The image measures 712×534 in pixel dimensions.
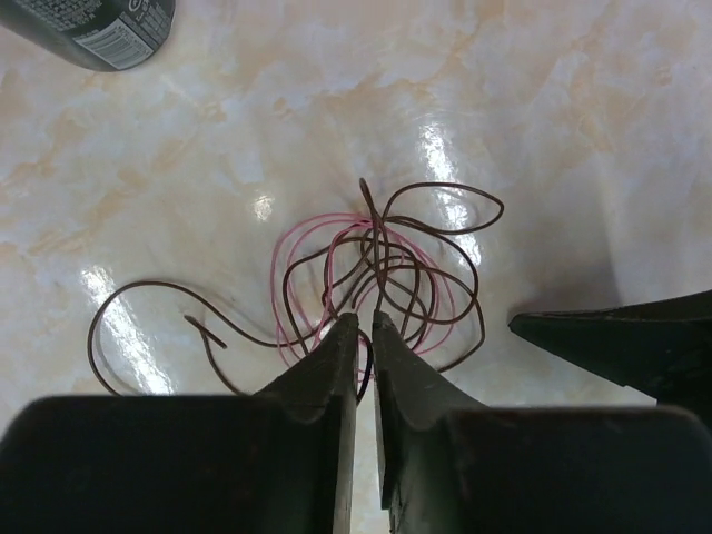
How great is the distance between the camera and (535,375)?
0.237 meters

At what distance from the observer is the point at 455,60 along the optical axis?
0.653 ft

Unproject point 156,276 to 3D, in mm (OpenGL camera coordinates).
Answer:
(-94, -4, -198)

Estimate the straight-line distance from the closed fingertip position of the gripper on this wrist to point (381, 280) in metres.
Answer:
0.066

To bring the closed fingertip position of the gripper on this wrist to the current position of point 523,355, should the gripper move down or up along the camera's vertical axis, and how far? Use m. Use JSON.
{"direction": "down", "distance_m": 0.028}

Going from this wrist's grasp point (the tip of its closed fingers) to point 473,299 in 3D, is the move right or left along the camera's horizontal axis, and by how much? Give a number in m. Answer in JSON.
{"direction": "right", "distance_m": 0.056}

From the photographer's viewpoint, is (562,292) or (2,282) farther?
(562,292)

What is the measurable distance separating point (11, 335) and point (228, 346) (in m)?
0.095

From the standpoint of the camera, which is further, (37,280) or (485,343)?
(485,343)

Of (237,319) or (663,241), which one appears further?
(663,241)

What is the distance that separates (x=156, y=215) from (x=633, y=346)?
0.222 meters

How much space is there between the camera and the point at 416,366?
0.315ft

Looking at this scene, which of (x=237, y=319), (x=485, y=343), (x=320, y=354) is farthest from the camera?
(x=485, y=343)

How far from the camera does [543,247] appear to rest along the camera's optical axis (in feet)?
0.732

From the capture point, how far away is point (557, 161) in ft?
0.707

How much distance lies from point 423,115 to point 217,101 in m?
0.092

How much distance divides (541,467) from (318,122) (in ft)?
0.610

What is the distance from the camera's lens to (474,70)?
0.660ft

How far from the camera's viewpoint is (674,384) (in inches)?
7.81

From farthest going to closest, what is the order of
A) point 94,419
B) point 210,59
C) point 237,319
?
point 237,319
point 210,59
point 94,419

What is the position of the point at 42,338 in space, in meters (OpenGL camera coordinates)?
(-0.146, -0.032, -0.196)

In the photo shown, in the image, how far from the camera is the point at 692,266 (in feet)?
0.781

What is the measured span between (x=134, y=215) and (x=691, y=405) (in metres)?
0.262

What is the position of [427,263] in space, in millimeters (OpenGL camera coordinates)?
(33, 2, -216)

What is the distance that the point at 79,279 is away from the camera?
0.635 ft

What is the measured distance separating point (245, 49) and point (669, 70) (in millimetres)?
206

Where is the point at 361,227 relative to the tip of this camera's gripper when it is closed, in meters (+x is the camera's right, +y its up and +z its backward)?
(-0.001, 0.038, -0.058)
